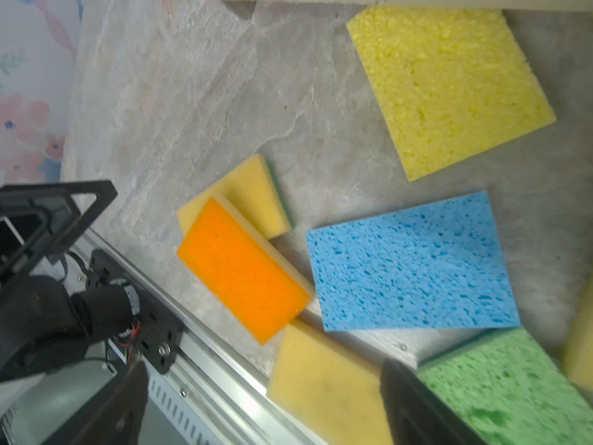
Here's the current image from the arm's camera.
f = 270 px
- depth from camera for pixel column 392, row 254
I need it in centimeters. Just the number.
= 20.3
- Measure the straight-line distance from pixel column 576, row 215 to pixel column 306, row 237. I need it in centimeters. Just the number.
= 16.3
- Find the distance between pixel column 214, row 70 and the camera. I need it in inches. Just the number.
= 11.1
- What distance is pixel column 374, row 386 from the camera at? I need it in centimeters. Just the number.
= 20.8
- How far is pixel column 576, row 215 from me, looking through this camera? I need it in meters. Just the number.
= 0.177
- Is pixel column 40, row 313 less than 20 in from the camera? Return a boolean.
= true
